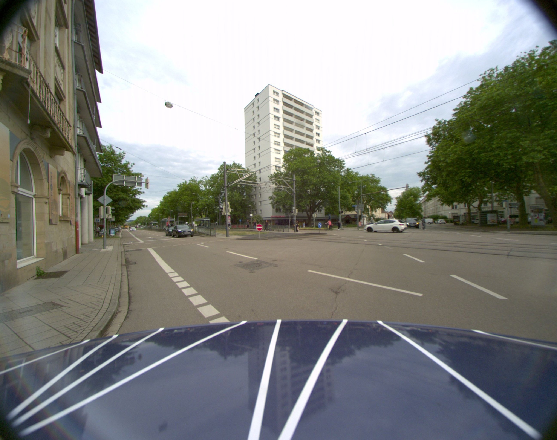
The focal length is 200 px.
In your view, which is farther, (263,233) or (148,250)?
(263,233)

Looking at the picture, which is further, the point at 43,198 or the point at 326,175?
the point at 326,175

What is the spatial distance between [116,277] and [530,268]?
13168mm

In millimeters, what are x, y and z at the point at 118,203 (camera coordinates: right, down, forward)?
(-22787, -2692, 27710)

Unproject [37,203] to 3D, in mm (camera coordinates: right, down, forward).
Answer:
(-8179, -645, 6602)

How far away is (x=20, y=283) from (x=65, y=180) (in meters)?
6.50

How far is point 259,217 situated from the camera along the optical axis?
5752 centimetres

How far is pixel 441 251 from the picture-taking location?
902cm

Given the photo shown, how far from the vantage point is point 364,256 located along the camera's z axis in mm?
8597

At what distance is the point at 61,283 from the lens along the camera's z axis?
18.9 feet

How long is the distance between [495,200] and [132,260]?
2722 inches

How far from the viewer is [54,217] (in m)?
7.75

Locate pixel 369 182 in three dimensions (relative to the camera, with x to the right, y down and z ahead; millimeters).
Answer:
(32308, -14213, 69910)

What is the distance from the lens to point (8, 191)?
4.69 m

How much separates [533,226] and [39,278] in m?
43.5

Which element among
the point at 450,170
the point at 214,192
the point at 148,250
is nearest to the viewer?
the point at 148,250

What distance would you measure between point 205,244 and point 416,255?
13.8 m

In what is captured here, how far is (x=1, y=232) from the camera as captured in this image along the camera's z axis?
14.7 ft

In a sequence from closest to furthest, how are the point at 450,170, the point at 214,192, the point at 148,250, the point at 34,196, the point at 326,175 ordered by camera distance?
the point at 34,196 → the point at 148,250 → the point at 450,170 → the point at 326,175 → the point at 214,192

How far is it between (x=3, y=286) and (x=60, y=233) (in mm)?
5188

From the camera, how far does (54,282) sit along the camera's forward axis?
5.92m

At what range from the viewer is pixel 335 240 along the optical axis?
15103 mm

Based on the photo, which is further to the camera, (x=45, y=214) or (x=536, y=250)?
(x=536, y=250)
